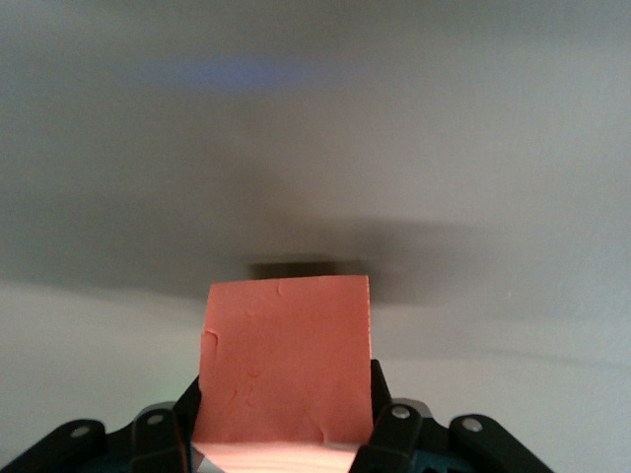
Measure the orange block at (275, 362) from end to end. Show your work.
Actual span ≈ 5.9 cm
Endpoints: (200, 367), (369, 358)
Span in pixels = √((369 - 200)² + (367 - 358)²) = 169 px
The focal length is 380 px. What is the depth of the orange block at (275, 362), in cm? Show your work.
Distance = focal length · actual span / span in pixels = 380 · 5.9 / 169 = 13.3 cm
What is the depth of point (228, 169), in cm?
12.7
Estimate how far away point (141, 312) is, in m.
0.196
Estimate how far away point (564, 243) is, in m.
0.137
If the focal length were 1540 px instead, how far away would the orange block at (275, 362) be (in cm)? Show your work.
Distance = focal length · actual span / span in pixels = 1540 · 5.9 / 169 = 53.8 cm
